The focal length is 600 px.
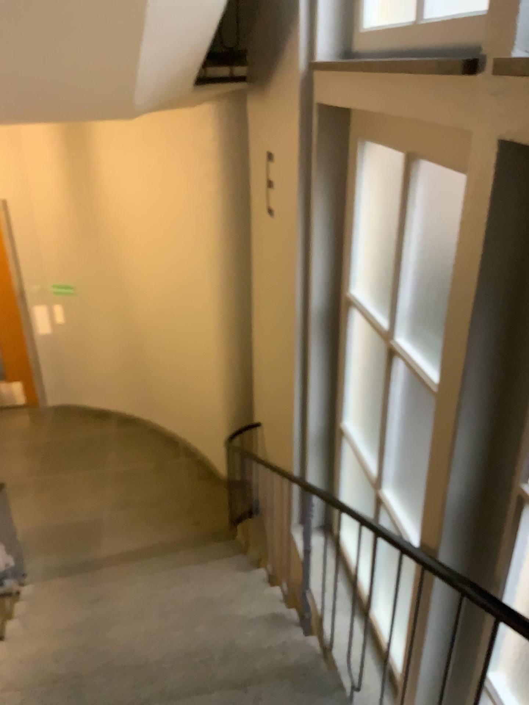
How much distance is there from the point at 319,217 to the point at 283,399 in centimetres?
156

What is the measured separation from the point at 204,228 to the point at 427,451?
316 cm

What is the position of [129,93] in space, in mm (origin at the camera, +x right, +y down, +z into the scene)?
(-738, -1386, 3289)

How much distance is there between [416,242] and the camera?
2361mm

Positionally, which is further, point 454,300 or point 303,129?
point 303,129

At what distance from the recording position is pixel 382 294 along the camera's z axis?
9.20 ft

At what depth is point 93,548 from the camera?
4.70 metres

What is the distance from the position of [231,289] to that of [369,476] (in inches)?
83.0

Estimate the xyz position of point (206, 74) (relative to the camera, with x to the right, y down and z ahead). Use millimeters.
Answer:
(-376, -1795, 3957)

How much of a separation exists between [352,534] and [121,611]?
1947 mm

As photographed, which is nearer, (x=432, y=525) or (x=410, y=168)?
(x=432, y=525)

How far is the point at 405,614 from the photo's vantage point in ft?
7.10

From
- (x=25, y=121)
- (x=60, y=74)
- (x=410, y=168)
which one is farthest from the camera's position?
(x=25, y=121)

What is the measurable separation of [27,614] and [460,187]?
3465mm

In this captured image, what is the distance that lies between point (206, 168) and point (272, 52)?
4.35ft

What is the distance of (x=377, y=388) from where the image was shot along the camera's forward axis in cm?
313

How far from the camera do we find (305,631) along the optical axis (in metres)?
3.08

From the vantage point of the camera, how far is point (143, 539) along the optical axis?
4891 mm

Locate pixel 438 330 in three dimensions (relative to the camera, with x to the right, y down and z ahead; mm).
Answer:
(704, -58, 2402)

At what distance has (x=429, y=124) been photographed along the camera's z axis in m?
1.95

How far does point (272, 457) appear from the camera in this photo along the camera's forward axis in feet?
15.1

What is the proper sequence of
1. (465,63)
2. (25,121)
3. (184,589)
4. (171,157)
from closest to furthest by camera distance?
(465,63), (25,121), (184,589), (171,157)

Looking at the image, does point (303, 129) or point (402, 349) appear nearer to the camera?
point (402, 349)
